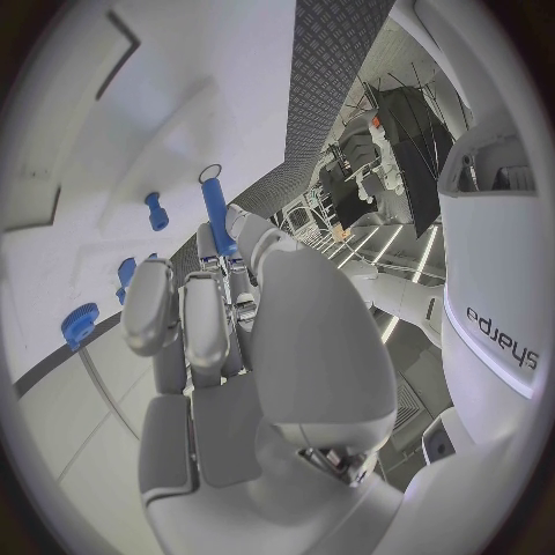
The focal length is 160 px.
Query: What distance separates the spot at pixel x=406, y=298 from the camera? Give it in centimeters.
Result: I'd estimate 32.8 cm.
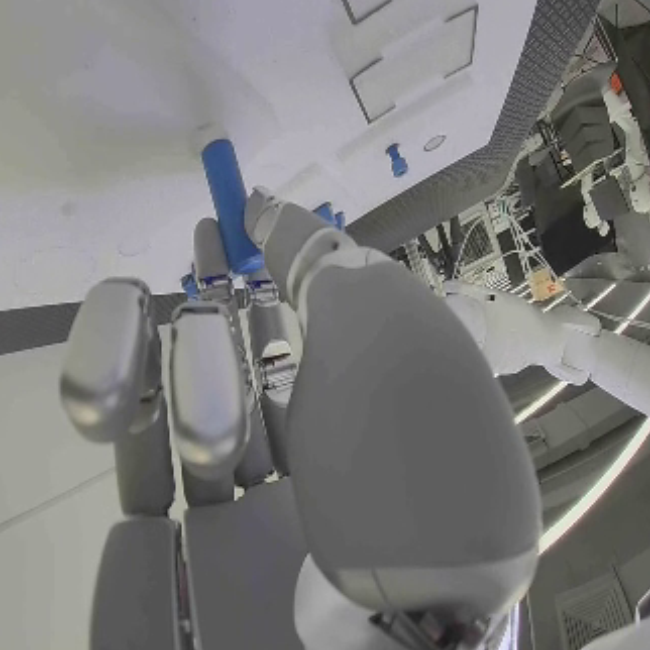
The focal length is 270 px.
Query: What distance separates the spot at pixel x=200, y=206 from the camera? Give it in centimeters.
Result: I'd estimate 16.2 cm.
